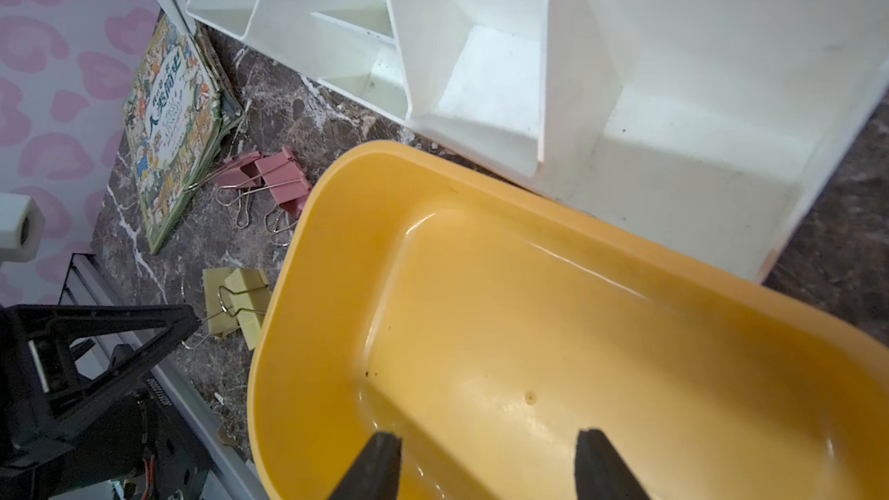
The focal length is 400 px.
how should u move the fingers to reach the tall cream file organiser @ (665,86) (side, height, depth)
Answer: Go 0.077 metres right, 0.062 metres up and 0.114 metres forward.
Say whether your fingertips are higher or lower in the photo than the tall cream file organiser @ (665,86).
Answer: The fingertips are lower in the photo.
